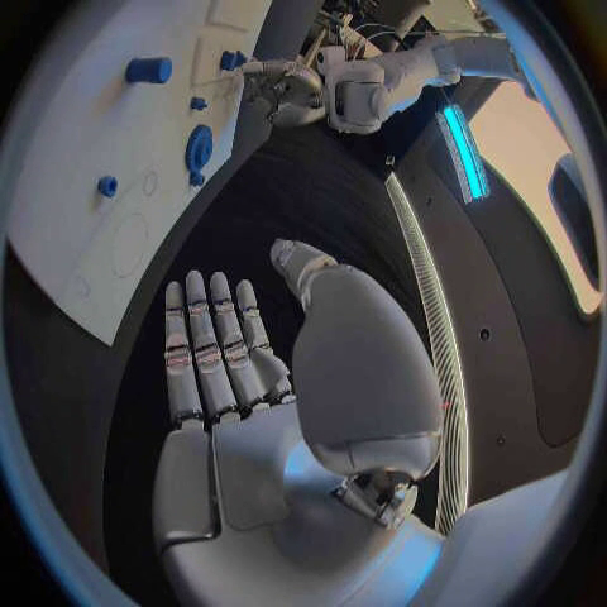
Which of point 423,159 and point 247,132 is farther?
point 423,159

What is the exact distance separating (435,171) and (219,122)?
2756 mm

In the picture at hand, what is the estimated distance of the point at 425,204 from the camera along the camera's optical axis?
180.3 cm

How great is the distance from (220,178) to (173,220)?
21.9 cm

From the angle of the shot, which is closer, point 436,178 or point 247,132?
point 247,132

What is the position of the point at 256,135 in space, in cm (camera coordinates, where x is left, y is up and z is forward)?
(15.3, 47.9, 48.7)

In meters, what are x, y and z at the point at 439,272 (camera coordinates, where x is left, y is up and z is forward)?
(-1.583, 0.270, 1.511)

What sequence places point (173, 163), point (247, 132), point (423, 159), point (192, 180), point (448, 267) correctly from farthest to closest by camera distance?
point (423, 159)
point (448, 267)
point (247, 132)
point (192, 180)
point (173, 163)

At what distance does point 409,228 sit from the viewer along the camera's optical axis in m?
2.074

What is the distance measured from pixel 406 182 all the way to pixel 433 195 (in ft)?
2.255

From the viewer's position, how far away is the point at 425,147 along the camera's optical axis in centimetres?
179.0

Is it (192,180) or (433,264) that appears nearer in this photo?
(192,180)

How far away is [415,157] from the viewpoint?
2.011m

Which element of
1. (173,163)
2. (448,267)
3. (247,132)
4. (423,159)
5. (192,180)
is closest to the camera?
(173,163)

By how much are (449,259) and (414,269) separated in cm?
50.7

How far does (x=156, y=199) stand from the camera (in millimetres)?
153

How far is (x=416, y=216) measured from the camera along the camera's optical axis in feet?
6.405

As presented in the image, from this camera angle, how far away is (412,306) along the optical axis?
61.02 inches

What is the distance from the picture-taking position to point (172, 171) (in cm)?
16.2

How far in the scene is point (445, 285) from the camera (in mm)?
1411

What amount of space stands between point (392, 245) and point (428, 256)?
1.608 ft

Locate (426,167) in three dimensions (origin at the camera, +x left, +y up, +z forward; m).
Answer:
(-1.895, 1.600, 1.780)

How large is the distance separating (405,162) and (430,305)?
84.82 inches
